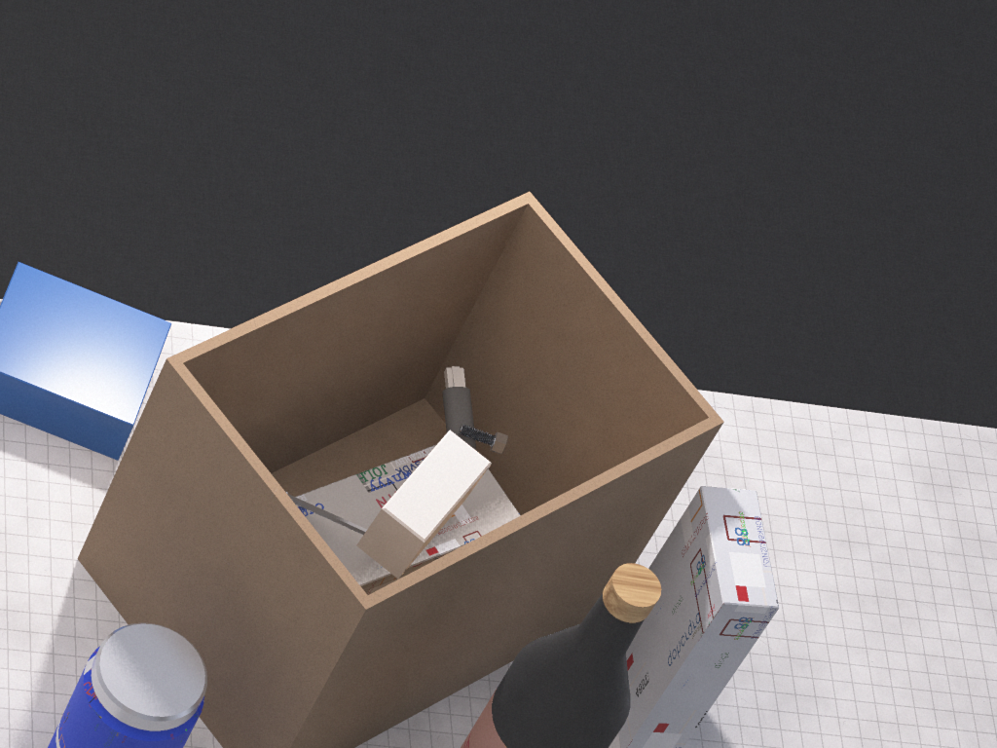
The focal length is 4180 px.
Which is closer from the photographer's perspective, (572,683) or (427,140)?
(572,683)

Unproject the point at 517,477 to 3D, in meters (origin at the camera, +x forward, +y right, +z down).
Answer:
(2.784, 0.013, 0.069)

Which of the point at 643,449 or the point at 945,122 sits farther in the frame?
the point at 945,122

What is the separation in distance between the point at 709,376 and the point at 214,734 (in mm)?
1283

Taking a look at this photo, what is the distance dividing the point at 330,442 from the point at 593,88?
1.273m

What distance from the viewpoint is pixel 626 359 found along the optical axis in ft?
8.695

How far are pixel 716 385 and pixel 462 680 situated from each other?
117.1cm

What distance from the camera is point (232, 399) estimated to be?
2600mm

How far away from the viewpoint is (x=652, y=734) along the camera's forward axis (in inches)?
106.10

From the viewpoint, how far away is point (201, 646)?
2589 millimetres

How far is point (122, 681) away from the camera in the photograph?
246.7 cm

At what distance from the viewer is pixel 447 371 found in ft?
8.972

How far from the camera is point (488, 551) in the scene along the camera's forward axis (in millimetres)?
2503

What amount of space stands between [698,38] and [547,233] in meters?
1.445

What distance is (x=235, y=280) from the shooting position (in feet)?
12.167

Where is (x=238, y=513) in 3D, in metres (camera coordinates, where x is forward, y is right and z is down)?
(2.502, -0.156, 0.084)
